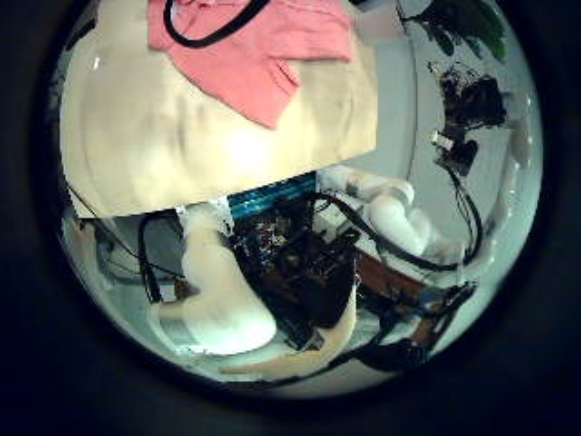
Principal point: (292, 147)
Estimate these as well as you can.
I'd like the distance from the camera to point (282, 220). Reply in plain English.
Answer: Its depth is about 44.7 cm.
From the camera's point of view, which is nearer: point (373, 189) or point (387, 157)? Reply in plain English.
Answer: Point (373, 189), I think.
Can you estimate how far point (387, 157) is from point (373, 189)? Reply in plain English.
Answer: Around 89.7 cm.
